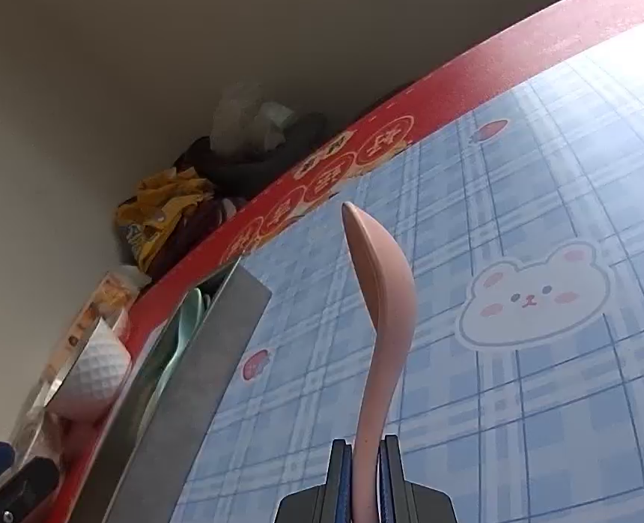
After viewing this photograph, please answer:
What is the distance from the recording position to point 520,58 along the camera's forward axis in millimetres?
367

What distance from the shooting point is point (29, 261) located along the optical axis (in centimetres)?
92.0

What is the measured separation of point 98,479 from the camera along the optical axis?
28.8 centimetres

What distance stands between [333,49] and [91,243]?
0.806 meters

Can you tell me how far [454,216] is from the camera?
0.821 ft

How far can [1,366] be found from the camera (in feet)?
2.524

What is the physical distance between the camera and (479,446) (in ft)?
0.444

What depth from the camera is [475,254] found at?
211mm

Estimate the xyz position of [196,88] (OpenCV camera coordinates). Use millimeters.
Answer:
(-388, -542, 1329)

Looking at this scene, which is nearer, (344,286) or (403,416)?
(403,416)

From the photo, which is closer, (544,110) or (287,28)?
(544,110)

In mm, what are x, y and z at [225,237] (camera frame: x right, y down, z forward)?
(-136, -37, 647)

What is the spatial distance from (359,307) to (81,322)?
0.752 metres

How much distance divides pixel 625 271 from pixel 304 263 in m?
0.250

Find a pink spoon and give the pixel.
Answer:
(383, 328)

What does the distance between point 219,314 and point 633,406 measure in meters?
0.267

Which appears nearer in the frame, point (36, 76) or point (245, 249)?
point (245, 249)

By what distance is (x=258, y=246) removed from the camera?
0.493m
